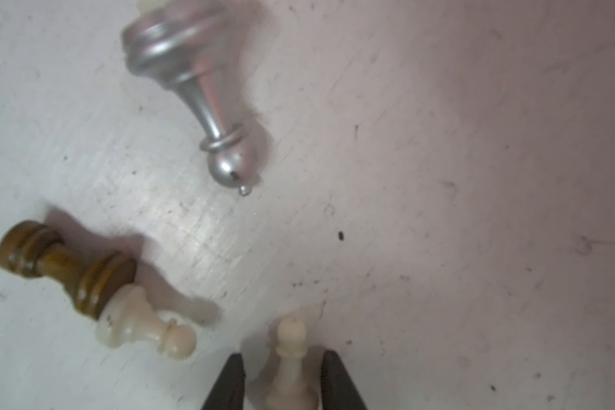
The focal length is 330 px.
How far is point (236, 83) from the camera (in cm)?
8.5
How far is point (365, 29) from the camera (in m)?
0.082
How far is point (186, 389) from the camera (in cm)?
10.2
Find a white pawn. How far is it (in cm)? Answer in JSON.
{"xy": [130, 323], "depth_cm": 8.5}
